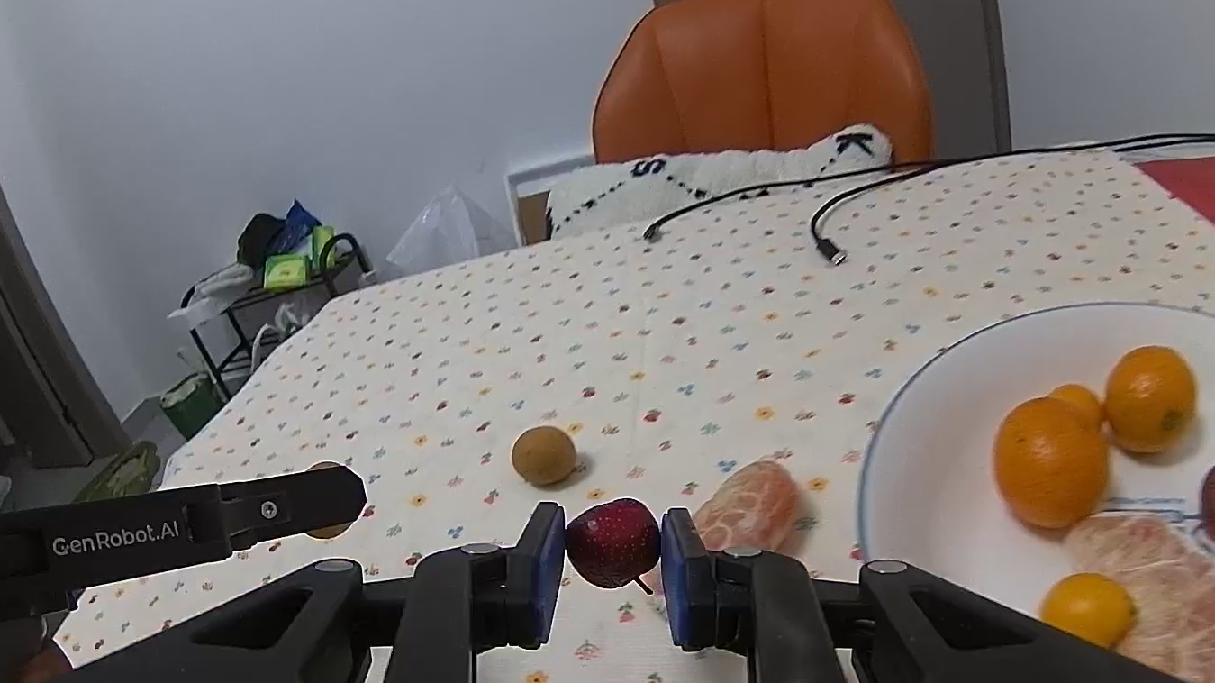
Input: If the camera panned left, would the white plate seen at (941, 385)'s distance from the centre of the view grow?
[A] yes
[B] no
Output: A
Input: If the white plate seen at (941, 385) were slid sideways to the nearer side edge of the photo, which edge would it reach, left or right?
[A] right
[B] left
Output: A
